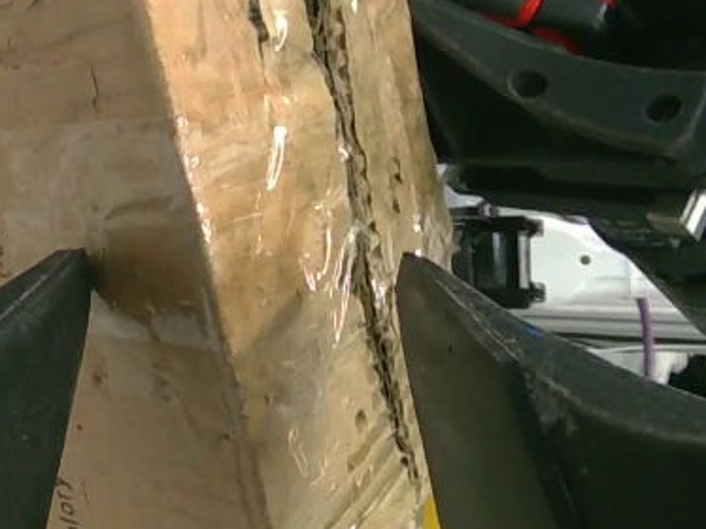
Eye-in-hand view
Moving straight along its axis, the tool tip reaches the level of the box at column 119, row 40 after 0.6 inches.
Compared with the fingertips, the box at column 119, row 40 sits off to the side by 0.8 inches left.
